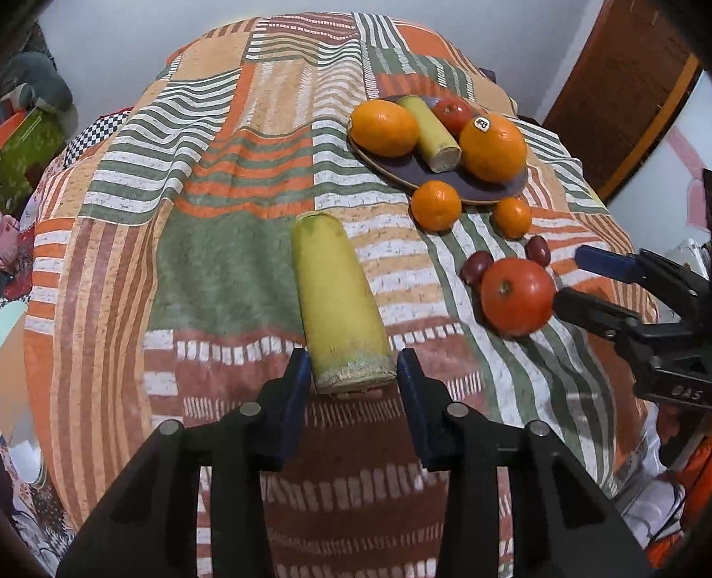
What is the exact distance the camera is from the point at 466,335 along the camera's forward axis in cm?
15.5

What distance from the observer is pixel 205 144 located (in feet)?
0.723

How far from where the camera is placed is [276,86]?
27.5cm

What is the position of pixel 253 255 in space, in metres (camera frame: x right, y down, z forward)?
(-0.066, -0.022, 0.171)

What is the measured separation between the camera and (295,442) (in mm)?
77

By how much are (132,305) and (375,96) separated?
355 mm

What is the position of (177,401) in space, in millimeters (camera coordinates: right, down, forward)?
(-91, 58, 113)

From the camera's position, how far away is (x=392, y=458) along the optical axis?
11.4cm

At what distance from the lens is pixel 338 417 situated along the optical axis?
12.1 centimetres

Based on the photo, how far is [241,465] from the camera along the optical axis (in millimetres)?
54

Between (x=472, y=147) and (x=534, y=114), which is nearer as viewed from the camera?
(x=472, y=147)

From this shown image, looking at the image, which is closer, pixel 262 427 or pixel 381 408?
pixel 262 427

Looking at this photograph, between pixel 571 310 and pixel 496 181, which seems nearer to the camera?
pixel 571 310

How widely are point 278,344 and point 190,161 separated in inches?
7.18

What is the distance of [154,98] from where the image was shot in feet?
0.766

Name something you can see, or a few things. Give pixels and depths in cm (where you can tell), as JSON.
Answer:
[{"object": "wooden door", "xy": [628, 83]}, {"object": "long yellow fruit", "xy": [339, 302], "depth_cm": 12.6}]

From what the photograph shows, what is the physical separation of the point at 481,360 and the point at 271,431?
119mm

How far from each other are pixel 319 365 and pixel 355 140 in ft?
0.640
